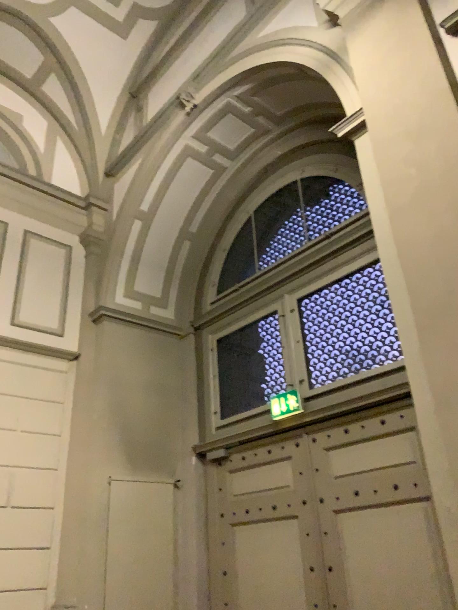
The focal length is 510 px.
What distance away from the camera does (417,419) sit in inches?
105

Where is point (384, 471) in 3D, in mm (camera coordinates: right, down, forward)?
(1219, 1352, 3980)

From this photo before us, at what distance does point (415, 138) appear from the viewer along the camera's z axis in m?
2.97

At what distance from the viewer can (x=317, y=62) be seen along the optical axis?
13.7 ft

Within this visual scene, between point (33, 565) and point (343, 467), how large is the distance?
9.92 feet

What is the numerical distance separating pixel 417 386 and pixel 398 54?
6.93 feet

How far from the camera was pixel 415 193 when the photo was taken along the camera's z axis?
9.42 ft

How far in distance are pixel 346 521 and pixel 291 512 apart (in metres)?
0.58

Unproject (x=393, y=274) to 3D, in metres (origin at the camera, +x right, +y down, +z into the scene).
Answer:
(0.97, -0.14, 2.97)

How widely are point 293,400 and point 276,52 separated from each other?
3167 mm

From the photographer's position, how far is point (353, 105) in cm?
357

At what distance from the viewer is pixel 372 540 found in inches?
153

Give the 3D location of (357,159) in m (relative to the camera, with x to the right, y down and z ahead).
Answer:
(0.91, -0.98, 3.57)

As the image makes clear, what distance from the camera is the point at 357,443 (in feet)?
13.9

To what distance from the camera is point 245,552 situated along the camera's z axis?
15.8 feet

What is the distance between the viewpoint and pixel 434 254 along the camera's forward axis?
8.71 ft
